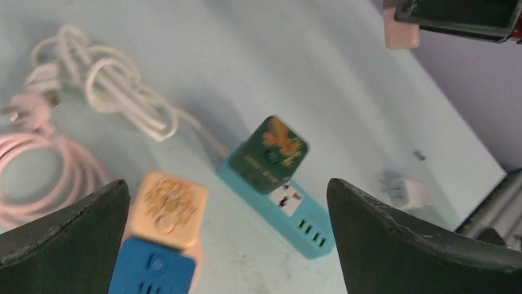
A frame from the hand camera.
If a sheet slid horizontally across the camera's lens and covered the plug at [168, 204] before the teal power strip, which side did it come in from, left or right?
left

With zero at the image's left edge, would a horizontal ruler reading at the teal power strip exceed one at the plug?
yes

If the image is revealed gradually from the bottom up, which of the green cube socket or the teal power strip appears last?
the green cube socket

